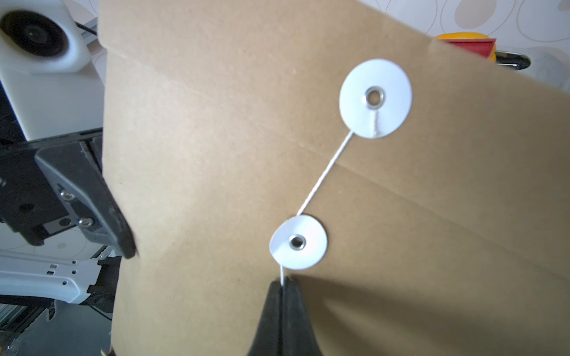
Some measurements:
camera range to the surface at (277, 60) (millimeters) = 68
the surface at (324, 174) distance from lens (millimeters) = 73
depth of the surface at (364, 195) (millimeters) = 71
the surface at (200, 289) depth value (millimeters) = 100
